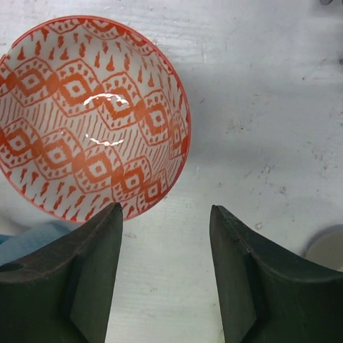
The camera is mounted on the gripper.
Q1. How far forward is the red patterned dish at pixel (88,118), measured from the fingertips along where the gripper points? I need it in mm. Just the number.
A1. 88

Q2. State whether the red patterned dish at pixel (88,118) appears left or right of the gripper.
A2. left

